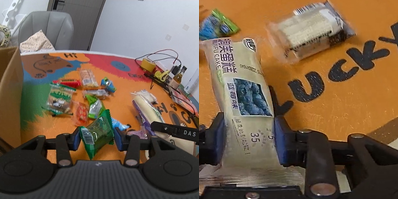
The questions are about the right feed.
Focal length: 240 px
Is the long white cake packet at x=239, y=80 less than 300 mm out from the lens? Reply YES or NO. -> YES
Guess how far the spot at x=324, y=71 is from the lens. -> 219 mm
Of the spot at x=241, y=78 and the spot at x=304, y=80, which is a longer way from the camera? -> The spot at x=304, y=80
